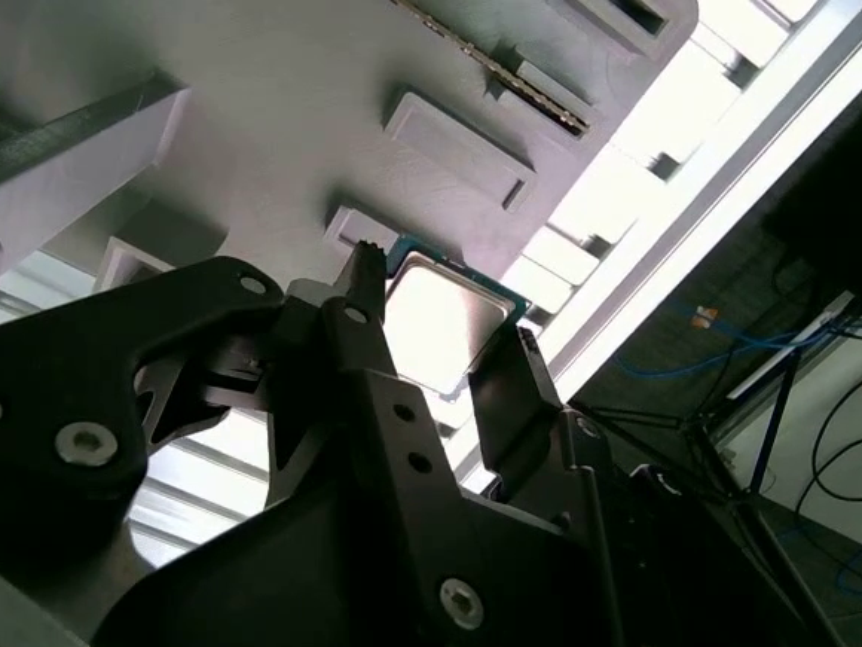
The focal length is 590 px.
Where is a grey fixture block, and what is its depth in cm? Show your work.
Position in the image: (418, 125)
Endpoints: (395, 110), (527, 194)
Span in the image = √((527 − 395)² + (194 − 110)²) = 156 px
True span ≈ 5.7 cm
Depth = focal length × true span / span in the image = 590 × 5.7 / 156 = 21.6 cm
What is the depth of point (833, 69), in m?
0.211
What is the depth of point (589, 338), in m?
0.276
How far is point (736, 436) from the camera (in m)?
1.217
